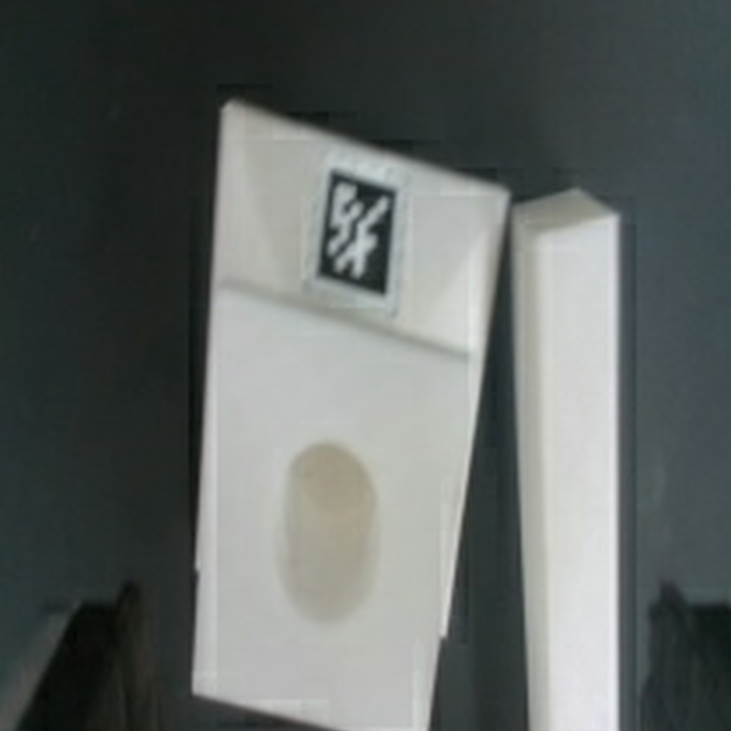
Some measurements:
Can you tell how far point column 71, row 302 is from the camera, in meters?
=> 0.181 m.
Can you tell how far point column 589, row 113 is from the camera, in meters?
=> 0.170 m.
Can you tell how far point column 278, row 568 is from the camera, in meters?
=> 0.124 m.
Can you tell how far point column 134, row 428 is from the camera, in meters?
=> 0.188 m.
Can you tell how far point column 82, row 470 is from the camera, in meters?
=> 0.191 m.
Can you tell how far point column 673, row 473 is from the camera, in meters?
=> 0.190 m.
